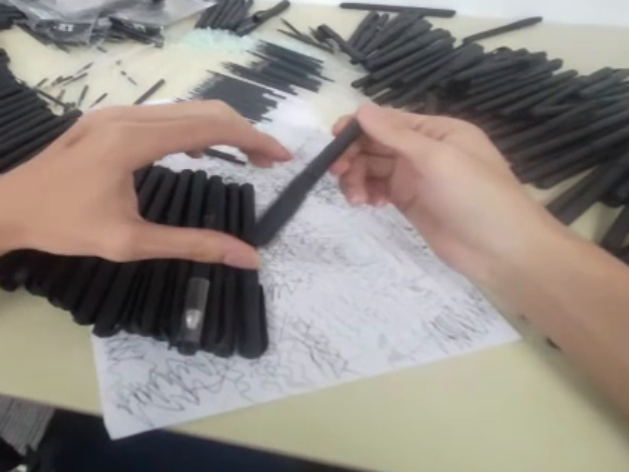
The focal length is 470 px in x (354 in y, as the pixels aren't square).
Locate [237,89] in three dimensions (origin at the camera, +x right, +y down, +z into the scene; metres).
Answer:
(-0.063, -0.171, 0.398)

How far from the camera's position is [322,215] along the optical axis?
32.8 cm

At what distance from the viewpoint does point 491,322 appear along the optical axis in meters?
0.303

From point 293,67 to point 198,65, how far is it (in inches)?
3.74

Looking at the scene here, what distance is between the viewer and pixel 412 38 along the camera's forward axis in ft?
1.586

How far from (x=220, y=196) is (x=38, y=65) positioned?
272mm

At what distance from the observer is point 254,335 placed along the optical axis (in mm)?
257

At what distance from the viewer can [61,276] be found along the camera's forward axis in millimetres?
239

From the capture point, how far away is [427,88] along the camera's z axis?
426 mm

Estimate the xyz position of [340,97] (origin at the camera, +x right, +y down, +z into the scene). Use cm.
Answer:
(2.7, -16.2, 41.6)

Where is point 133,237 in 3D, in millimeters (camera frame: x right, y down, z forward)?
(-76, 3, 195)

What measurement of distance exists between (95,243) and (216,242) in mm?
52

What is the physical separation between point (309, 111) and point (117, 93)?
0.558 feet

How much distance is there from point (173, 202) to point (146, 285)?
7.2 centimetres

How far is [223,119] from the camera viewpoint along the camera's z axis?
0.199 metres

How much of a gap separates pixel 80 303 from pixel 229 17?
0.448 metres

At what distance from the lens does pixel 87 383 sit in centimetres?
23.1

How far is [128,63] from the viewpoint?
0.394 m
